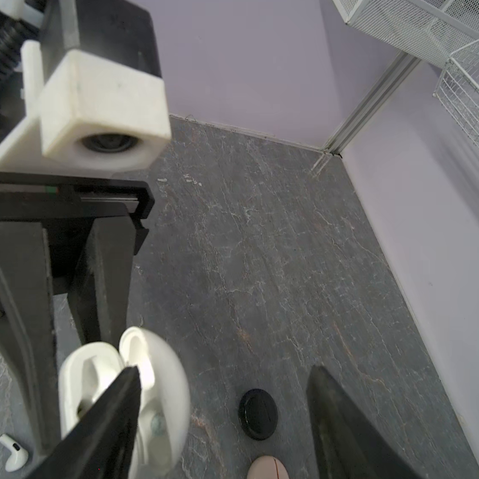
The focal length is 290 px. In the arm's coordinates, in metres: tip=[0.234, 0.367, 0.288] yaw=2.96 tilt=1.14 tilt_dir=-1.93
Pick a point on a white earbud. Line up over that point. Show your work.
White earbud: at (16, 460)
Going straight down, the gripper lands at: (122, 428)
Gap right in the image ≈ -0.088 m
Gap up in the image ≈ -0.023 m
Image right, in the arm's axes = (cos(yaw), sin(yaw)) = (cos(2.96), sin(2.96)) = (-0.984, 0.181)
Image up, in the arm's axes = (-sin(yaw), cos(yaw)) = (-0.181, -0.984)
Move = gap right × image right + gap up × image up = -0.088 × (-0.984, 0.181) + (-0.023) × (-0.181, -0.984) = (0.091, 0.007) m
Target = tip + move = (0.234, 0.367) + (0.091, 0.007) = (0.325, 0.374) m
Distance to move = √(0.091² + 0.007²) = 0.091 m
Lined up before moving (within 0.02 m)? 0.091 ≥ 0.02, so no
